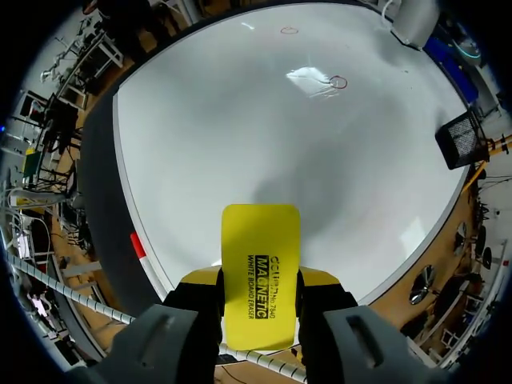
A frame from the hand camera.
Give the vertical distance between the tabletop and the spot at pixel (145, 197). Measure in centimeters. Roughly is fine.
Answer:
0
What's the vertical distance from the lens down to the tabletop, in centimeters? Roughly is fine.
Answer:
17
